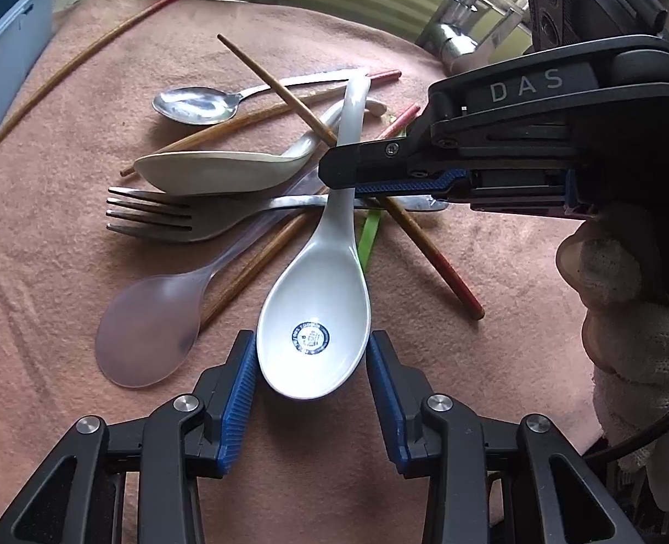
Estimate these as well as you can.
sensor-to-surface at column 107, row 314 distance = 11 cm.
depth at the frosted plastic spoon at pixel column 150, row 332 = 11 cm.
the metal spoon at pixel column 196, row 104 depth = 15 cm.
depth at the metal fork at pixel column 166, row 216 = 13 cm.
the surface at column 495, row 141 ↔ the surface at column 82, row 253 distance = 16 cm.
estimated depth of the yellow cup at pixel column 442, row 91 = Not in the image.
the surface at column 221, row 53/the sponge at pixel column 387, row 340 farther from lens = Sponge not found.
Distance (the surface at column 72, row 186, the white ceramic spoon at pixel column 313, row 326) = 13 cm.
